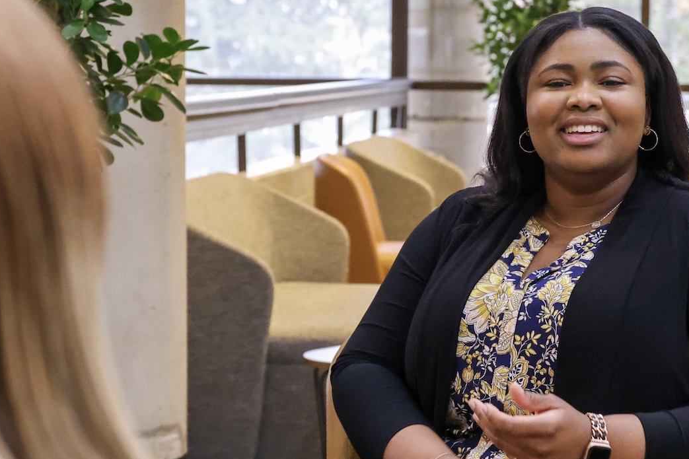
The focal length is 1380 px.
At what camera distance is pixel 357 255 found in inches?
228

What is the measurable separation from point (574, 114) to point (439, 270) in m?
0.32

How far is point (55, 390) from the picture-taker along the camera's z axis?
22.1 inches

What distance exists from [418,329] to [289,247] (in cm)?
307

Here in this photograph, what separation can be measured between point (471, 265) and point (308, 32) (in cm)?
868

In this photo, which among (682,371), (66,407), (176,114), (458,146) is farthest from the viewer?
(458,146)

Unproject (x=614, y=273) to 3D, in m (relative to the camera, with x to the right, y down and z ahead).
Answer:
(0.38, 0.06, 1.92)

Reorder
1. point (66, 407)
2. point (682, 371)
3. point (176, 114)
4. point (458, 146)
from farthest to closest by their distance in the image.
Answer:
1. point (458, 146)
2. point (176, 114)
3. point (682, 371)
4. point (66, 407)

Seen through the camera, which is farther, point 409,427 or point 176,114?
point 176,114

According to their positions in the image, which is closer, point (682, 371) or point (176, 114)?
point (682, 371)

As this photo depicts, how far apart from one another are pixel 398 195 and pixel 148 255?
3204mm

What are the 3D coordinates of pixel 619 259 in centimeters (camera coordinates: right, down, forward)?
(39, 4, 194)

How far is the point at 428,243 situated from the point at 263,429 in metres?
2.27

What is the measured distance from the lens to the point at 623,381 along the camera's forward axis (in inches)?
73.1

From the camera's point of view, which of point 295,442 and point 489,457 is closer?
point 489,457

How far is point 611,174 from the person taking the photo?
212 centimetres

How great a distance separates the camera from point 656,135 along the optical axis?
7.05 feet

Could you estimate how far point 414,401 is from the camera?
203cm

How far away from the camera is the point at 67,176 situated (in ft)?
1.85

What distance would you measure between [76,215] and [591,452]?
4.23 ft

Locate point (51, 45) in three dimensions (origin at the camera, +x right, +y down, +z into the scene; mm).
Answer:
(-120, -75, 575)

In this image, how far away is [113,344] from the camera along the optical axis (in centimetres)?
379

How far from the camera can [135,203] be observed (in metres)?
3.70
